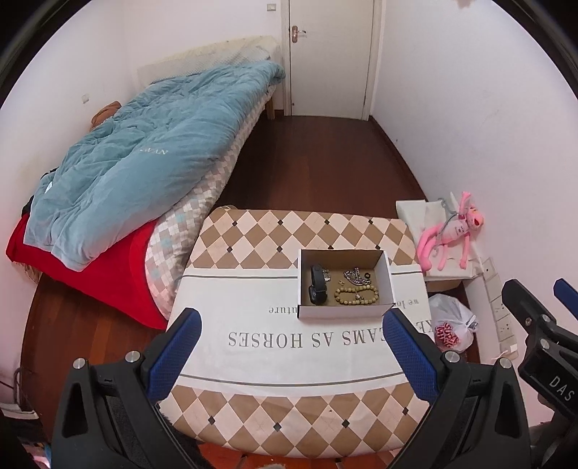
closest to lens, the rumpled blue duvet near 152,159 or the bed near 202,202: The rumpled blue duvet.
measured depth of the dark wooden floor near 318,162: 1549 mm.
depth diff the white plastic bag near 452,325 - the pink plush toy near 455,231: -129 mm.
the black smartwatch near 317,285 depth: 412 mm.
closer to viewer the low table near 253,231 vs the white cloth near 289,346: The white cloth.
